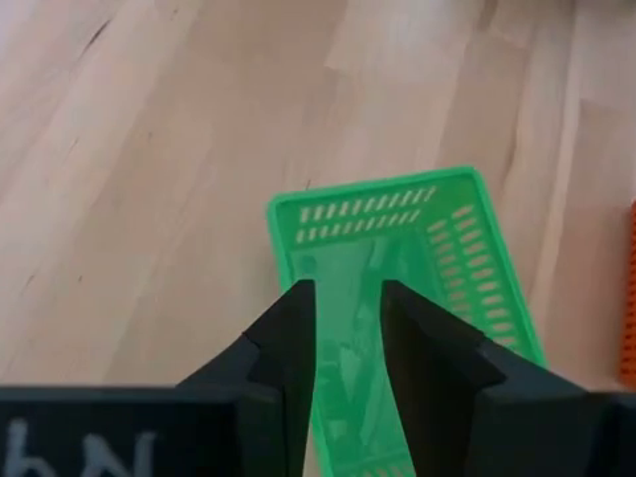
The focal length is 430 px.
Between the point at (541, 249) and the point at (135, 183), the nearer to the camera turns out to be the point at (135, 183).
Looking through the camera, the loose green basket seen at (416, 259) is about twenty-six centimetres away.
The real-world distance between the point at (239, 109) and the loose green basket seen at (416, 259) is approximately fifteen centimetres.
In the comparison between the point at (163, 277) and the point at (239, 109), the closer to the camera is the point at (163, 277).
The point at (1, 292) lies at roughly twenty-one centimetres from the camera.
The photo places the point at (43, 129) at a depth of twenty-four centimetres.
